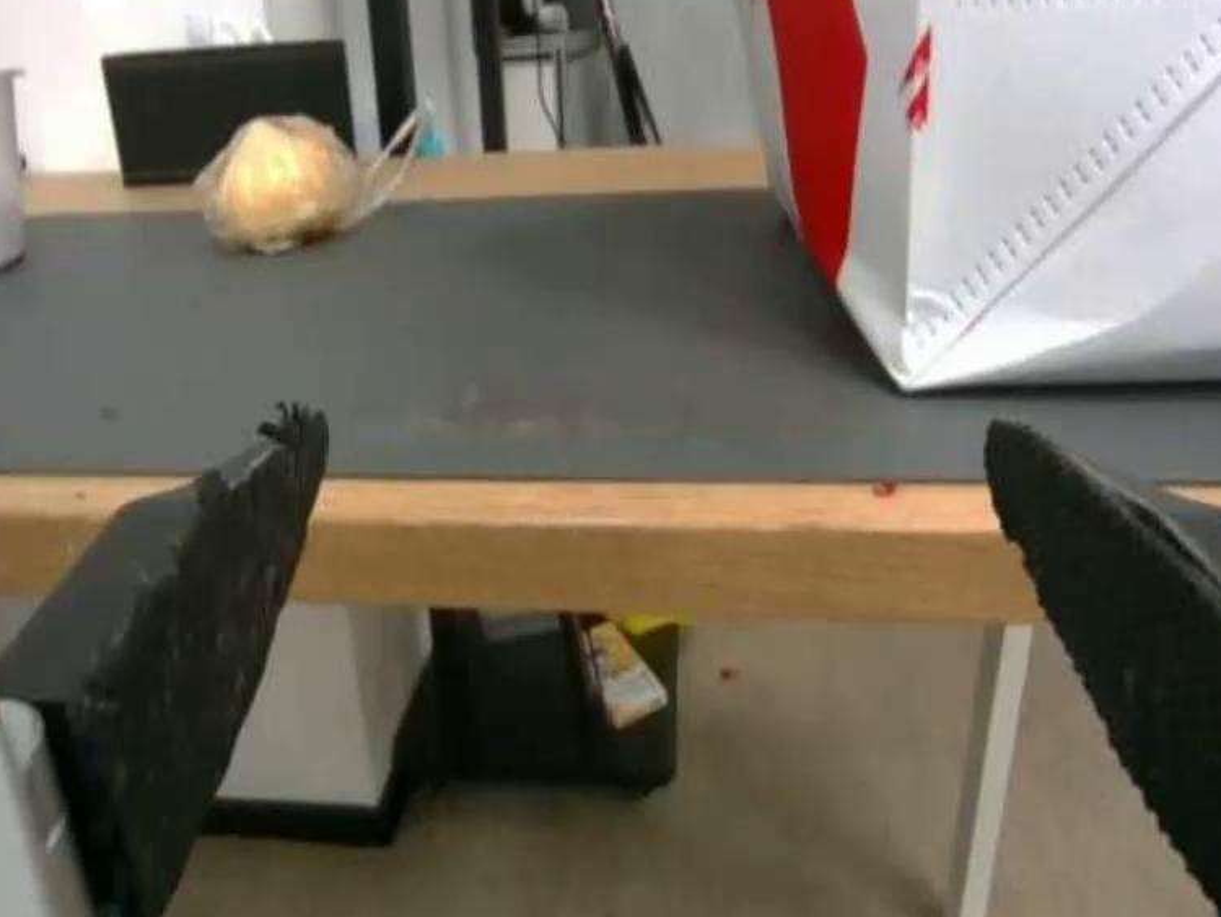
<question>Determine the length of the beige plastic-wrapped ball at (280, 188). In centimetres, please. Say it as you would aloud.</question>
<answer>ten centimetres</answer>
<question>The beige plastic-wrapped ball at (280, 188) — depth? In centimetres, please. Say it as you would aloud.</question>
<answer>fifty centimetres</answer>
<question>Tell me the distance between the camera and the takeout bag at (1062, 90). In centimetres, please. Say it as you would aloud.</question>
<answer>twenty-six centimetres</answer>
